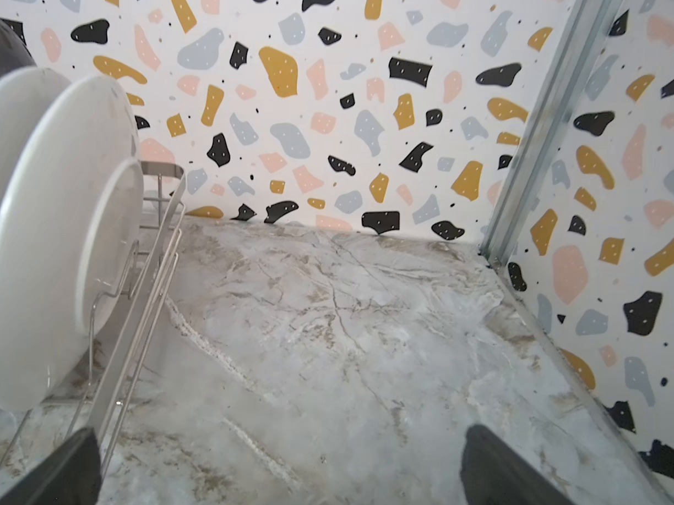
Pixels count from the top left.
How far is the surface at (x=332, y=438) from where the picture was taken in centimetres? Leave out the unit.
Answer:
27.5
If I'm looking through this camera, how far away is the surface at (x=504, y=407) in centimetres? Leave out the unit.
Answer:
33.0
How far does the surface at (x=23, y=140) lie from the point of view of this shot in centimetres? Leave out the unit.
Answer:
16.0
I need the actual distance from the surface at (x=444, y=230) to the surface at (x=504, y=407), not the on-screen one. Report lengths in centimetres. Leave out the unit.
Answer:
29.6
